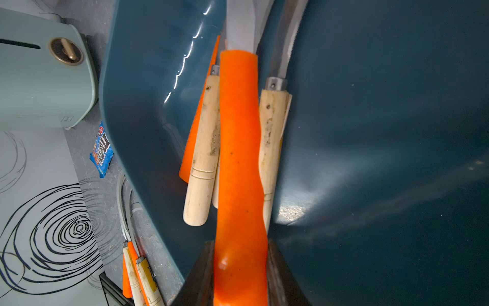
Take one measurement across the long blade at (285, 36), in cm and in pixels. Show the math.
Actual size ≈ 1.3 cm
Edge pixels: (276, 34), (294, 39)
Apparent size = √((294 − 276)² + (39 − 34)²) = 19 px
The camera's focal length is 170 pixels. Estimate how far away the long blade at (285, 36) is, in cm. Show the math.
Distance from the camera = focal length × actual size / apparent size = 170 × 1.3 / 19 = 11.6 cm
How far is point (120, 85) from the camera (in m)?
0.172
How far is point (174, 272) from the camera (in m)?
0.321
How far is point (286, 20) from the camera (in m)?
0.114
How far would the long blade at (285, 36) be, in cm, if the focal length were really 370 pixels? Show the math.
Distance from the camera = focal length × actual size / apparent size = 370 × 1.3 / 19 = 25.3 cm
